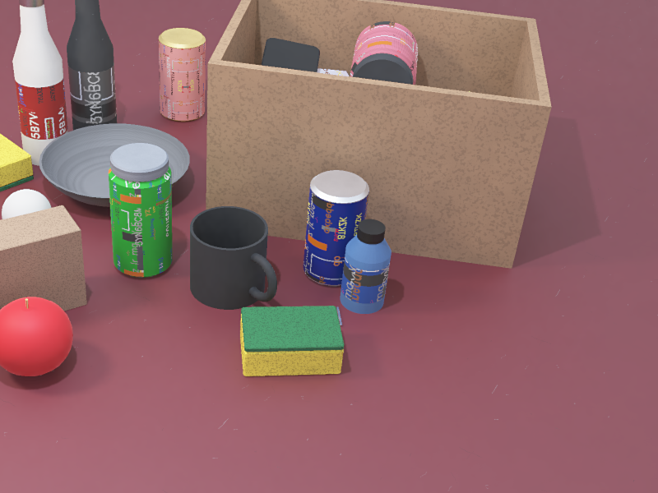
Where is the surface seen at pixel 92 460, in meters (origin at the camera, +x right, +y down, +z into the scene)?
(-0.214, 0.194, 0.854)

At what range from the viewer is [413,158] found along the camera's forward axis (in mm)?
1082

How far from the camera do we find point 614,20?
1.877 m

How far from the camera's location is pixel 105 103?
1.268 meters

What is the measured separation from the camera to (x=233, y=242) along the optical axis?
1091mm

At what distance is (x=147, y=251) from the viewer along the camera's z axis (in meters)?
1.050

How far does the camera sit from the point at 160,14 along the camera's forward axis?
1708 millimetres

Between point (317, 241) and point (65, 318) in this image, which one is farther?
point (317, 241)

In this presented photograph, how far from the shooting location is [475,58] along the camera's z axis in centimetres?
126.7

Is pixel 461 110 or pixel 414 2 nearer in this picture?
pixel 461 110

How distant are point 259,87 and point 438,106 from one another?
0.200 metres

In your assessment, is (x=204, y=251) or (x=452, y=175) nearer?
(x=204, y=251)

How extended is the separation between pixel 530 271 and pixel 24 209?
604 millimetres

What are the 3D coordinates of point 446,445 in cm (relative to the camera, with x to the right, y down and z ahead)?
(11.2, 19.1, 90.5)

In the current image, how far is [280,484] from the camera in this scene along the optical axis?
850 mm

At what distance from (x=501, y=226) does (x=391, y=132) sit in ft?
0.585

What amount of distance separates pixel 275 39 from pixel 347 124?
0.207 metres
